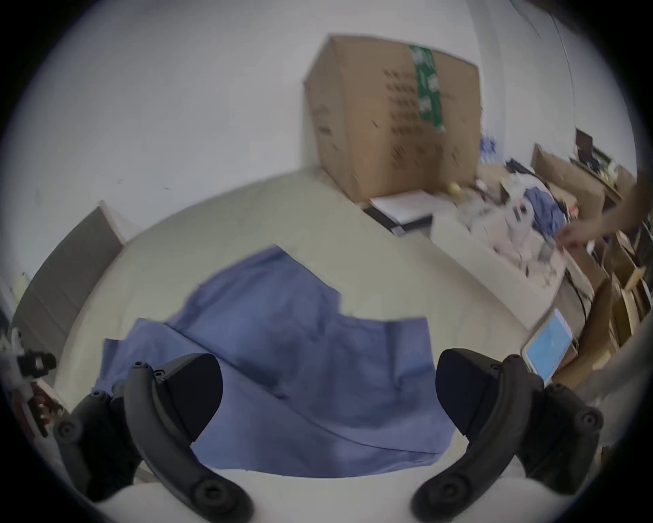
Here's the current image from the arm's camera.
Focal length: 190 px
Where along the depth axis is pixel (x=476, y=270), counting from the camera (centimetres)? 28.9 centimetres.
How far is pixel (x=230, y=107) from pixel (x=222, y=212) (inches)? 23.2 inches.
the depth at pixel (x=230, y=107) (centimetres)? 70.2 centimetres.
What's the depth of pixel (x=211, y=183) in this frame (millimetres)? 927 millimetres.
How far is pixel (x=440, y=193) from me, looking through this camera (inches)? 22.5 inches.
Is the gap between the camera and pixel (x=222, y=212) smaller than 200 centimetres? Yes.
